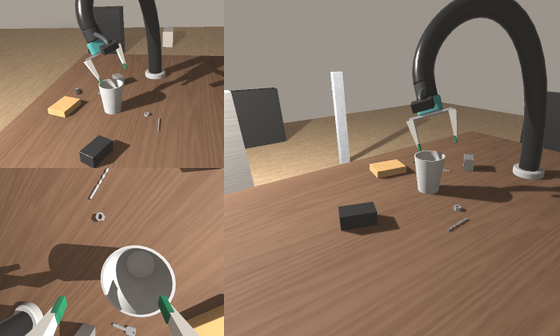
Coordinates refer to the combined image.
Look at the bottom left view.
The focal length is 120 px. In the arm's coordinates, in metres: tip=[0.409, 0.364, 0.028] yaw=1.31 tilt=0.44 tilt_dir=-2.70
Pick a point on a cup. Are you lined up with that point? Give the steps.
Cup: pixel (137, 280)
Spot straight below the gripper: (129, 270)
Error right in the image ≈ 0.016 m
Error up in the image ≈ -0.014 m
Image right, in the arm's axes = (cos(yaw), sin(yaw)) = (cos(1.31), sin(1.31)) = (0.258, 0.966)
Image up, in the arm's axes = (-sin(yaw), cos(yaw)) = (-0.966, 0.258)
Move = error right · image right + error up · image up = 0.016 · (0.258, 0.966) + (-0.014) · (-0.966, 0.258) = (0.018, 0.012) m
Goal = tip + move = (0.409, 0.364) + (0.018, 0.012) = (0.427, 0.376) m
Length of the move = √(0.018² + 0.012²) = 0.022 m
Lined up (within 0.02 m)? 0.022 ≥ 0.02, so no
